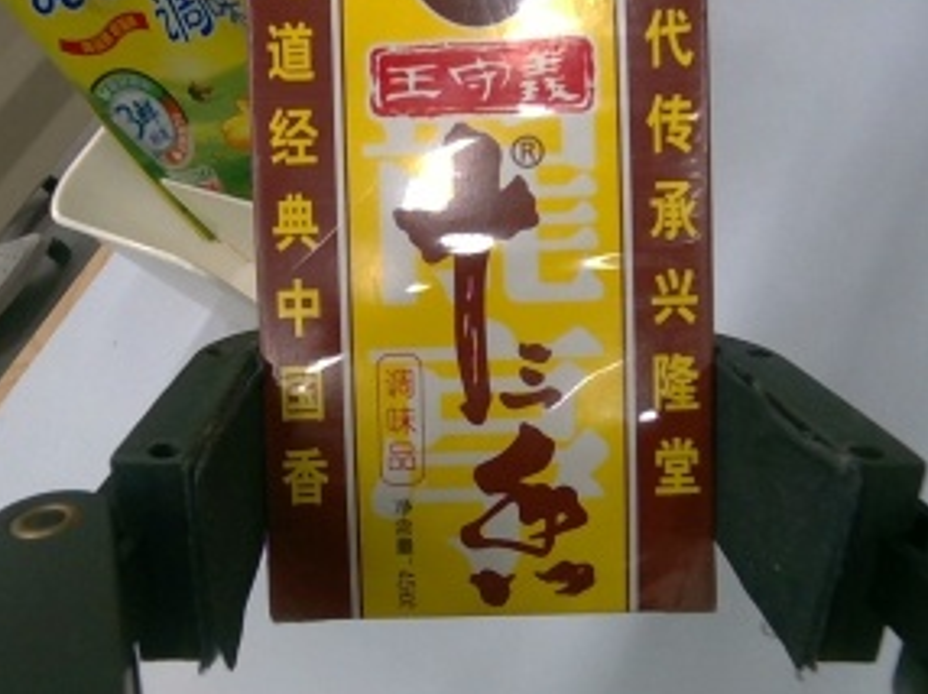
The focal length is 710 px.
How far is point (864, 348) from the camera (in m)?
0.196
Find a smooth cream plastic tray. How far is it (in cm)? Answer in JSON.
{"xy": [108, 202], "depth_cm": 29.6}
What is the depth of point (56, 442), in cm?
35.9
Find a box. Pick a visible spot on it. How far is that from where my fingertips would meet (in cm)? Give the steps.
Where the fingertips would meet: at (470, 387), depth ≈ 11.4 cm
Box: at (481, 79), depth ≈ 8.0 cm
Ahead = object depth - fingertip depth = 8.0 - 11.4 = -3.4 cm
Right of the fingertips ≈ -0.1 cm
Down from the fingertips ≈ -3.7 cm
Distance = √(ahead² + right² + down²) = √((-3.4)² + (-0.1)² + (-3.7)²) = 5.0 cm
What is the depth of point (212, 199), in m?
0.284
